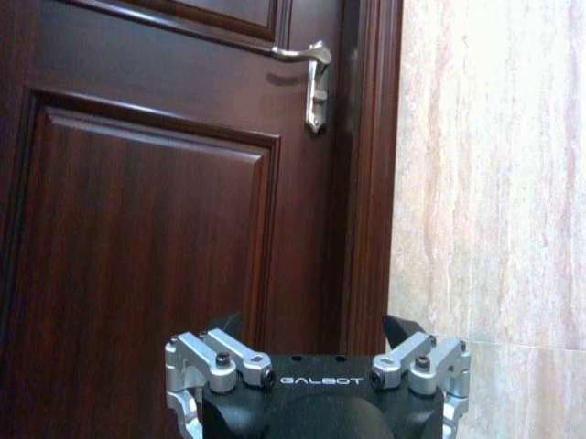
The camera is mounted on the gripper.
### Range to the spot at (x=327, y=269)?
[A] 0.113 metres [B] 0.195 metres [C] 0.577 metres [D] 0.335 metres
C

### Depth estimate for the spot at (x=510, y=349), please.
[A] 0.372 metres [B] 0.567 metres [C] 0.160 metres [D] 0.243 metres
B

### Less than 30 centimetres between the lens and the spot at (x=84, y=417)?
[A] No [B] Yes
A

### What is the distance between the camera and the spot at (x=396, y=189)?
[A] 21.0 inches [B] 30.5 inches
A

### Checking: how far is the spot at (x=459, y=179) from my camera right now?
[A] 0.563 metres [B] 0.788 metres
A

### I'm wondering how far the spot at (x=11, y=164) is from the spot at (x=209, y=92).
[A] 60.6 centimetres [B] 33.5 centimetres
B

